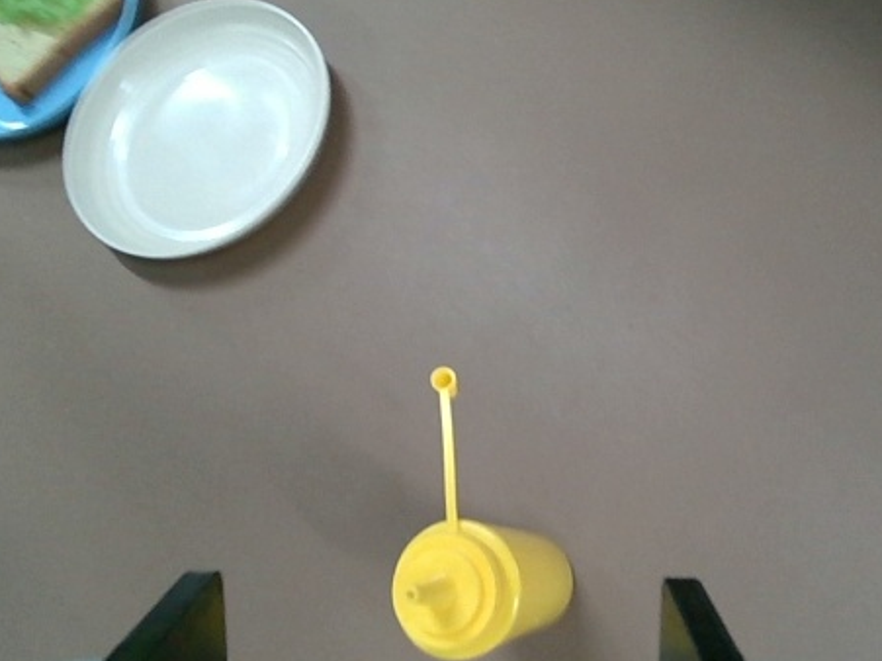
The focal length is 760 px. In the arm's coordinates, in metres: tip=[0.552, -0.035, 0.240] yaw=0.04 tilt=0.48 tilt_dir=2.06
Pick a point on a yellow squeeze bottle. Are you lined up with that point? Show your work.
Yellow squeeze bottle: at (476, 585)
Where the gripper would land: (580, 577)
Gap right in the picture ~ -0.018 m
Gap up in the picture ~ 0.000 m
Picture right, in the arm's axes = (cos(yaw), sin(yaw)) = (cos(0.04), sin(0.04)) = (0.999, 0.040)
Picture up, in the arm's axes = (-sin(yaw), cos(yaw)) = (-0.040, 0.999)
Move = gap right * picture right + gap up * picture up = -0.018 * (0.999, 0.040) + 0.000 * (-0.040, 0.999) = (-0.018, -0.001) m
Target = tip + move = (0.552, -0.035) + (-0.018, -0.001) = (0.534, -0.036) m
Distance to move = sqrt((-0.018)**2 + (-0.001)**2) = 0.018 m
Lined up (within 0.02 m)? 0.018 < 0.02, so yes
